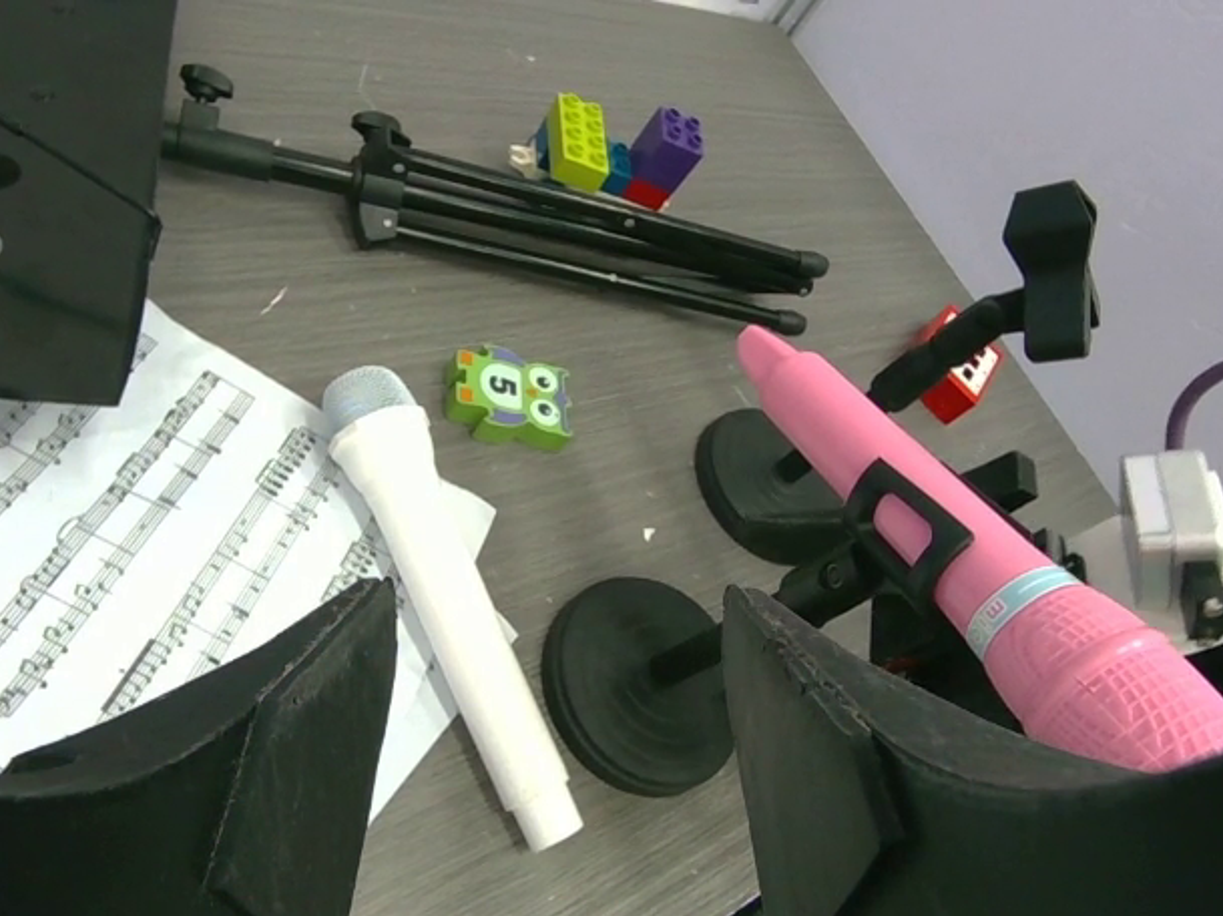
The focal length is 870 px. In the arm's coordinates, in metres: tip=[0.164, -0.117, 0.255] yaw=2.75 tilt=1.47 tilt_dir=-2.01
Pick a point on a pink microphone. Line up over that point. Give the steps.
Pink microphone: at (1105, 694)
Where the gripper would land: (278, 851)
Error right in the image: about 0.162 m
Error up in the image: about 0.011 m
Image right, in the arm's axes = (cos(yaw), sin(yaw)) = (cos(2.75), sin(2.75)) = (-0.924, 0.382)
Image up, in the arm's axes = (-sin(yaw), cos(yaw)) = (-0.382, -0.924)
Move = error right * image right + error up * image up = 0.162 * (-0.924, 0.382) + 0.011 * (-0.382, -0.924) = (-0.154, 0.052) m
New position = tip + move = (0.164, -0.117) + (-0.154, 0.052) = (0.010, -0.065) m
Distance to move = sqrt((-0.154)^2 + 0.052^2) = 0.163 m
Lined up before moving (within 0.02 m)? 0.163 >= 0.02, so no
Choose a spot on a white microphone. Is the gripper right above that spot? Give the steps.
White microphone: at (384, 450)
Where the gripper would land: (278, 851)
Error right in the image: about 0.010 m
Error up in the image: about 0.165 m
Image right, in the arm's axes = (cos(yaw), sin(yaw)) = (cos(2.75), sin(2.75)) = (-0.924, 0.382)
Image up, in the arm's axes = (-sin(yaw), cos(yaw)) = (-0.382, -0.924)
Move = error right * image right + error up * image up = 0.010 * (-0.924, 0.382) + 0.165 * (-0.382, -0.924) = (-0.072, -0.149) m
New position = tip + move = (0.164, -0.117) + (-0.072, -0.149) = (0.092, -0.266) m
Distance to move = sqrt((-0.072)^2 + (-0.149)^2) = 0.165 m
Lined up (within 0.02 m)? 0.165 >= 0.02, so no
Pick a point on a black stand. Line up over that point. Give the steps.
Black stand: at (412, 191)
Where the gripper would land: (278, 851)
Error right in the image: about 0.004 m
Error up in the image: about 0.349 m
Image right, in the arm's axes = (cos(yaw), sin(yaw)) = (cos(2.75), sin(2.75)) = (-0.924, 0.382)
Image up, in the arm's axes = (-sin(yaw), cos(yaw)) = (-0.382, -0.924)
Move = error right * image right + error up * image up = 0.004 * (-0.924, 0.382) + 0.349 * (-0.382, -0.924) = (-0.137, -0.321) m
New position = tip + move = (0.164, -0.117) + (-0.137, -0.321) = (0.027, -0.438) m
Distance to move = sqrt((-0.137)^2 + (-0.321)^2) = 0.349 m
Lined up before moving (within 0.02 m)? 0.349 >= 0.02, so no
